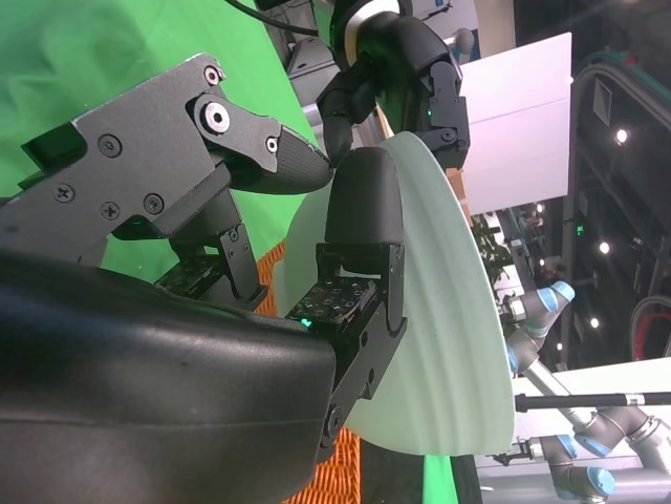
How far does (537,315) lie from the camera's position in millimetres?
1296

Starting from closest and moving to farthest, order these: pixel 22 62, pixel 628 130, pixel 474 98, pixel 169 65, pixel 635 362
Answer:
pixel 22 62 → pixel 169 65 → pixel 635 362 → pixel 474 98 → pixel 628 130

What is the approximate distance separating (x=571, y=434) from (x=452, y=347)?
1.846 metres

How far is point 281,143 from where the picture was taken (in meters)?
0.135

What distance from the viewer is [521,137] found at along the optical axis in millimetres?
2427

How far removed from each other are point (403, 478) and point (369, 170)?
2.664ft

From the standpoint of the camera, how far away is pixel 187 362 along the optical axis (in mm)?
70

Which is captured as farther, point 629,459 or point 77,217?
point 629,459

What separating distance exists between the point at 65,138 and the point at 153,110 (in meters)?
0.020

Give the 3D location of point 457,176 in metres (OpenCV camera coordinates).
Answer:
(0.679, -0.431, 2.374)

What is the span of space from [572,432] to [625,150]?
3566mm

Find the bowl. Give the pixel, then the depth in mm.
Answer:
(451, 316), 174 mm

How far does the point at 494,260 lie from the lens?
448.3 centimetres

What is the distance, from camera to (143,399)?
0.063 m

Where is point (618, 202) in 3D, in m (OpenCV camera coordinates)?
(3.041, -0.535, 4.426)

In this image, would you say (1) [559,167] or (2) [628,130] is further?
(2) [628,130]

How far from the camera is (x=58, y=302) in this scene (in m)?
0.062

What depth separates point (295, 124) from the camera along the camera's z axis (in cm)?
75.3
